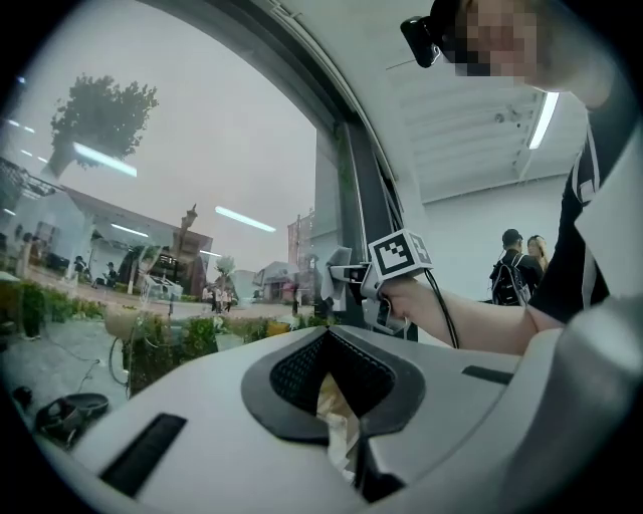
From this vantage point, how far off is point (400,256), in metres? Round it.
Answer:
0.21 metres or so.
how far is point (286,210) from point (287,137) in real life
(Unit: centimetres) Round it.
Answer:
Around 40 centimetres, point to point.
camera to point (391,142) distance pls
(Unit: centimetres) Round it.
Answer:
Somewhere near 118 centimetres.
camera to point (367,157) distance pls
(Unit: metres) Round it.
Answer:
Somewhere near 0.75 metres.
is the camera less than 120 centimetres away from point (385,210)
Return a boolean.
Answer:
True
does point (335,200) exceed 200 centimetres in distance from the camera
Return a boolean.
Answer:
False
